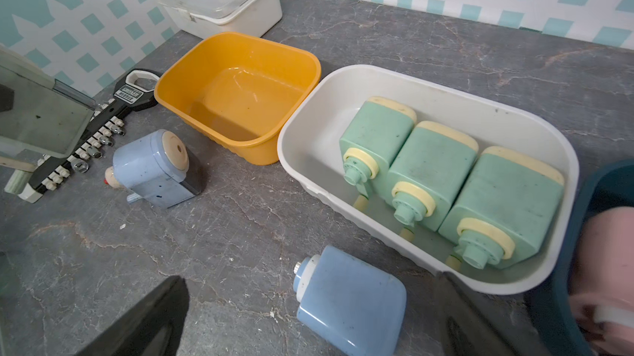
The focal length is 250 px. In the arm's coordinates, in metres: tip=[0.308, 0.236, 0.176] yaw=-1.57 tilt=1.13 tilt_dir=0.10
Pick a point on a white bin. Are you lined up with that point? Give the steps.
White bin: at (498, 124)
Going straight down, the gripper lands at: (335, 322)
Error right in the picture ≈ 0.169 m
Error up in the picture ≈ 0.157 m
Picture right, in the arm's axes = (cos(yaw), sin(yaw)) = (cos(-1.57), sin(-1.57)) = (0.001, -1.000)
Picture up, in the arm's axes = (-sin(yaw), cos(yaw)) = (1.000, 0.001)
Move = error right × picture right + error up × picture up = 0.169 × (0.001, -1.000) + 0.157 × (1.000, 0.001) = (0.157, -0.169) m
New position = tip + move = (0.308, 0.236) + (0.157, -0.169) = (0.465, 0.067) m
Length of the move = √(0.157² + (-0.169)²) = 0.231 m
Lined up (within 0.02 m)? 0.231 ≥ 0.02, so no
